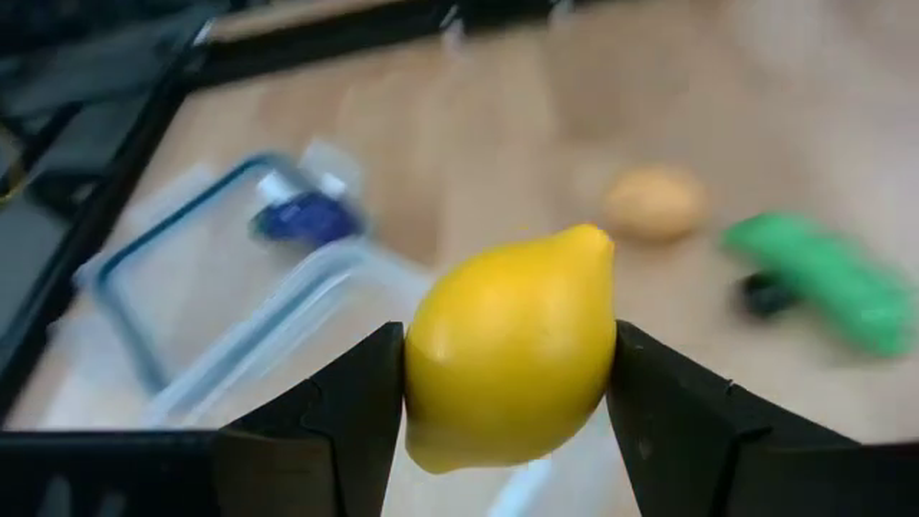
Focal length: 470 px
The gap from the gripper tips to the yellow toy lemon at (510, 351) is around 2.7cm.
